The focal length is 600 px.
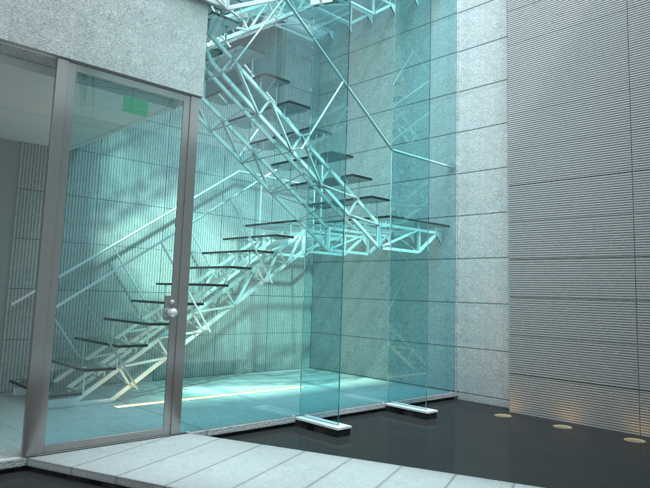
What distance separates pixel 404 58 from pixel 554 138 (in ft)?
4.58

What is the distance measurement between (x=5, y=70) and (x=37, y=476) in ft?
6.95

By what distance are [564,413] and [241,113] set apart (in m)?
3.26

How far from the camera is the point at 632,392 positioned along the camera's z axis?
423cm

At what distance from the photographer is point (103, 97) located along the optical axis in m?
3.29

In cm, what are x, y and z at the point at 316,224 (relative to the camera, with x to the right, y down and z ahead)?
(-6, -14, 422)

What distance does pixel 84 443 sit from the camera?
316 centimetres

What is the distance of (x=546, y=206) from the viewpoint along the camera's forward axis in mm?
4792

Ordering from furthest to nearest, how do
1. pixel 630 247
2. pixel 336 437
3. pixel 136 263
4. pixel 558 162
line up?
pixel 558 162
pixel 630 247
pixel 336 437
pixel 136 263

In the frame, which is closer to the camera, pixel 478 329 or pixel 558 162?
pixel 558 162

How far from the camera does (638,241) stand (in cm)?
427

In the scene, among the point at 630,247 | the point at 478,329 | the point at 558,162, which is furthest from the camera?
the point at 478,329

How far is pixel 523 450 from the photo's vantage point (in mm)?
3683

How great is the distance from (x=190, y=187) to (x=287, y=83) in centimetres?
114

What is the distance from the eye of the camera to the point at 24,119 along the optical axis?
4.19 metres

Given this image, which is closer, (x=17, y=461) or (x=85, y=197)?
(x=17, y=461)

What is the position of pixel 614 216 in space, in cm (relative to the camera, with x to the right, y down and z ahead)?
(213, -20, 440)

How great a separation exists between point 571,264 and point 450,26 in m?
2.60

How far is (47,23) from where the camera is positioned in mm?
3066

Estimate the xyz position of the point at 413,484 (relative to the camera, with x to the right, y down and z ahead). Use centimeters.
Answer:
(40, 109, 273)

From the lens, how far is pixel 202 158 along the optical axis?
3.72 meters

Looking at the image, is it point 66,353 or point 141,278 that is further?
point 141,278

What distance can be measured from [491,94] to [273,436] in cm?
359
